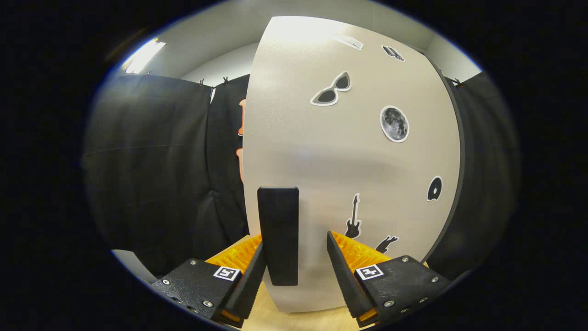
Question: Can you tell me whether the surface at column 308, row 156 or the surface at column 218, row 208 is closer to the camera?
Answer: The surface at column 308, row 156.

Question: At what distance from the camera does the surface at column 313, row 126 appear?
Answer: 0.134 meters.

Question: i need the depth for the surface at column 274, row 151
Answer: 0.139 meters.

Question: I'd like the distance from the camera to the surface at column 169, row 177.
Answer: 0.719 meters.

